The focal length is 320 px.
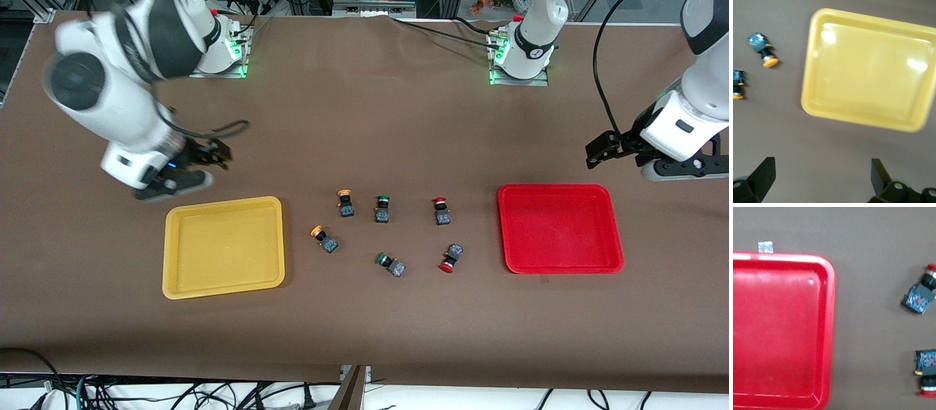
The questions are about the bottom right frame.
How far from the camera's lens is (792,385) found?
0.556 m

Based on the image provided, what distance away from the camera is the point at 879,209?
0.560 meters

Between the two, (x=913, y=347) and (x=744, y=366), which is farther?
(x=913, y=347)

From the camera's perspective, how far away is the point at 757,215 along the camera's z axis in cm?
53.3

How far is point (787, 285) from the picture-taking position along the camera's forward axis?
543mm

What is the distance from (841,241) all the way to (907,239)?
0.354ft

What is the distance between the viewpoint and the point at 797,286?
54.5 cm

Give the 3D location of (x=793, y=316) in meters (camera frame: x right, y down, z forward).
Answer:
(-0.070, 0.014, 0.548)

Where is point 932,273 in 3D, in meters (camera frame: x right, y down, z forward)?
(0.154, -0.055, 0.563)

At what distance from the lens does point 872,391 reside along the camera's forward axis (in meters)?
0.580

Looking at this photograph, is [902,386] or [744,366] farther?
[902,386]

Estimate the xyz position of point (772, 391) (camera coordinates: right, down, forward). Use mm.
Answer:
(-108, 145, 552)

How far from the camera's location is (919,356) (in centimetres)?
57.4

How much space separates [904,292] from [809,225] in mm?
194

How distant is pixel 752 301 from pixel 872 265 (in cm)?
20.8

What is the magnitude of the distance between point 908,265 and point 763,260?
0.790 feet

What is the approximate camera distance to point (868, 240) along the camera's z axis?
56.0 cm

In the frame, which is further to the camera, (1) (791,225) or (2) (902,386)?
(2) (902,386)

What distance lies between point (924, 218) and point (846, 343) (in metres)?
0.239

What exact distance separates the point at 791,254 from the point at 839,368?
21.2 centimetres

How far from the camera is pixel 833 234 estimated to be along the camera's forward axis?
0.552 metres
